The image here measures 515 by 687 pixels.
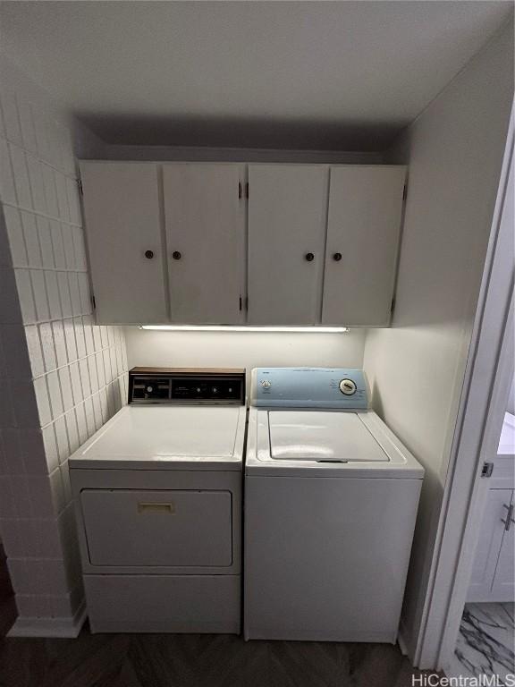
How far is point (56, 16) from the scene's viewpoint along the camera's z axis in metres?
0.85

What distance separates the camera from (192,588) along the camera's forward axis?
1325 millimetres

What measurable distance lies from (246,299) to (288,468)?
2.75 ft

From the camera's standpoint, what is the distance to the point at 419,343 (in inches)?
51.8

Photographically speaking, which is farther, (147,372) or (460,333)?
(147,372)

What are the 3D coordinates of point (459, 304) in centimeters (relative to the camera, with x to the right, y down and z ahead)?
(72, -14, 105)

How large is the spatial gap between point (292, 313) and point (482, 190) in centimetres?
88

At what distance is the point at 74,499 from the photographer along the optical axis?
1229mm

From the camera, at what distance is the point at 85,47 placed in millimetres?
966

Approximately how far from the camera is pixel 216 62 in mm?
1022

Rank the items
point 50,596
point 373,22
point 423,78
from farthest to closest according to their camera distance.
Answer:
point 50,596, point 423,78, point 373,22

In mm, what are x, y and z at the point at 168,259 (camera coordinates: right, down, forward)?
(-449, -421, 1488)

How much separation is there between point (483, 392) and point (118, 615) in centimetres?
181

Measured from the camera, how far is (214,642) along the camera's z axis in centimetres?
135

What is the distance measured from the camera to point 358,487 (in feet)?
3.92

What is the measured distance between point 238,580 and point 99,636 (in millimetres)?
706

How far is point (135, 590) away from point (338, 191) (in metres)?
2.07

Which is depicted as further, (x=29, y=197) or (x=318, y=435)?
(x=318, y=435)

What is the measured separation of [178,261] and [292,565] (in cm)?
149

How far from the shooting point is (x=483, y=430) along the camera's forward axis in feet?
3.47

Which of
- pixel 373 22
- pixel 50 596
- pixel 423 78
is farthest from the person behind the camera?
pixel 50 596

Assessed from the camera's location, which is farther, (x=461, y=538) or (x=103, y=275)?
(x=103, y=275)

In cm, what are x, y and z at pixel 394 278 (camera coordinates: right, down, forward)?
(71, -34, 153)
